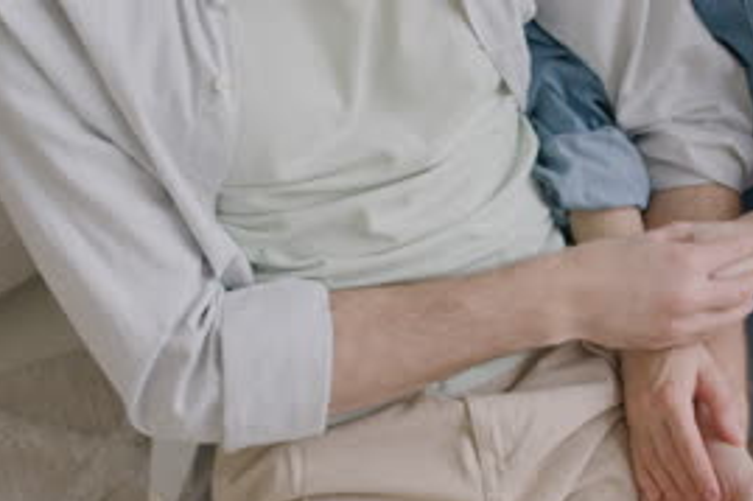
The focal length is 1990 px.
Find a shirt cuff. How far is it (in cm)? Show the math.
Position in the image: (275, 362)
Opposite edges: (267, 443), (286, 281)
Apparent size = √((286 − 267)² + (443 − 281)²) = 163 px
Actual size ≈ 14.0 cm
Depth = focal length × actual size / apparent size = 1990 × 14.0 / 163 = 170.9 cm
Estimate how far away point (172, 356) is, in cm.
167.8
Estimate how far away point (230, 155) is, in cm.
170.5
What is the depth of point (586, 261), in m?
1.80
